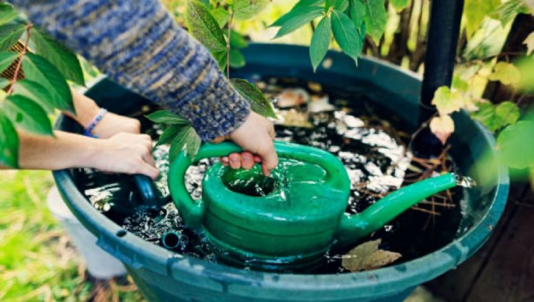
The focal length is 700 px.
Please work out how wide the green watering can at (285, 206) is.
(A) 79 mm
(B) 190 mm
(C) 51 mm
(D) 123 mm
(B)

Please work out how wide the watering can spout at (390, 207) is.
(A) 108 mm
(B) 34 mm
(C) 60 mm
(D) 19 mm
(B)

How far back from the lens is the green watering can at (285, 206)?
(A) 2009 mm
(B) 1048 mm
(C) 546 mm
(B)

